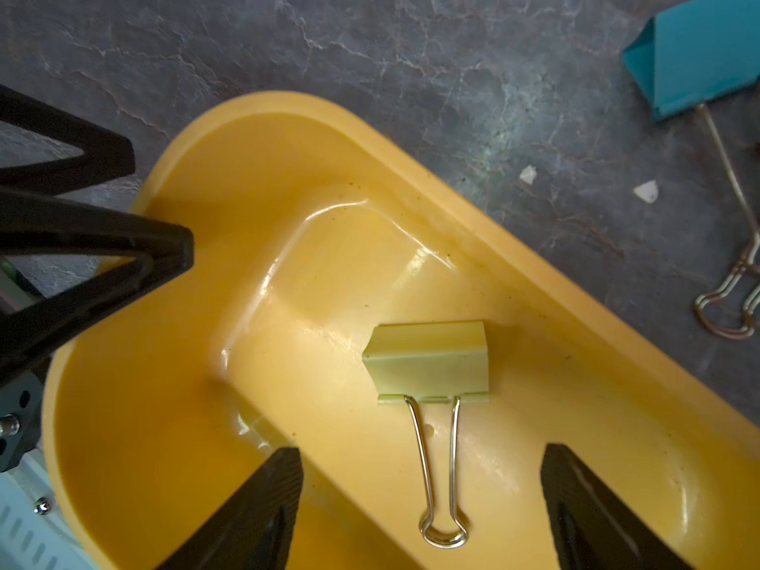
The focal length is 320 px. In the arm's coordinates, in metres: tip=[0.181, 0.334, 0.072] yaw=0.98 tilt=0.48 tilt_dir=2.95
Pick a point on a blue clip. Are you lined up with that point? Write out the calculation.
Blue clip: pixel (703, 51)
Spot straight below the gripper: (441, 402)
Offset right in the image ≈ 0.095 m
Offset up in the image ≈ 0.130 m
Image right, in the arm's axes = (cos(yaw), sin(yaw)) = (cos(0.98), sin(0.98)) = (0.557, 0.830)
Image up, in the arm's axes = (-sin(yaw), cos(yaw)) = (-0.830, 0.557)
Move = offset right * image right + offset up * image up = 0.095 * (0.557, 0.830) + 0.130 * (-0.830, 0.557) = (-0.055, 0.151) m
New position = tip + move = (0.181, 0.334) + (-0.055, 0.151) = (0.126, 0.485) m
Length of the move = sqrt((-0.055)^2 + 0.151^2) = 0.161 m
Lined up (within 0.02 m)? 0.161 >= 0.02, so no
